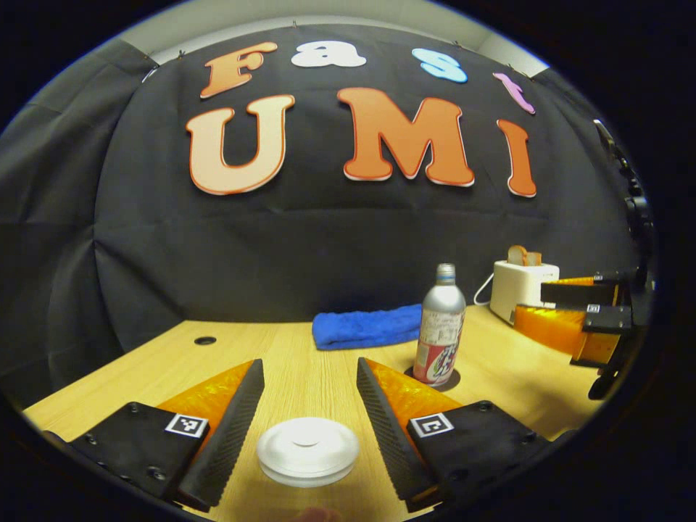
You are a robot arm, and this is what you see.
closer to camera: the surface at [328, 410] or the surface at [272, 171]? the surface at [328, 410]
Report the point-to-point distance between the surface at [217, 161] and the surface at [259, 300]. roughly 0.450 m
In this picture, how far from the camera is the surface at [209, 153]? roughly 0.477 m
From where this photo was taken, how far away is the surface at [246, 274]? roughly 0.567 m
Would you say the surface at [217, 161] lies more than 0.3 m from where the camera is? yep
What is the distance between the surface at [246, 274] and the surface at [272, 171], measured point to point? roughly 0.312 m
Camera distance of the surface at [179, 183]? roughly 0.476 m
is the surface at [259, 300] closer than 0.33 m to the camera nope
